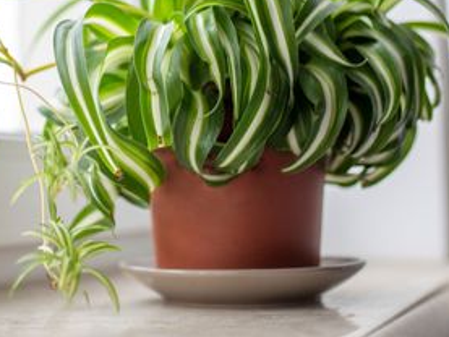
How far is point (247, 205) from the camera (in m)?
0.797
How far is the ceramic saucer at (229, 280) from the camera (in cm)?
76.8
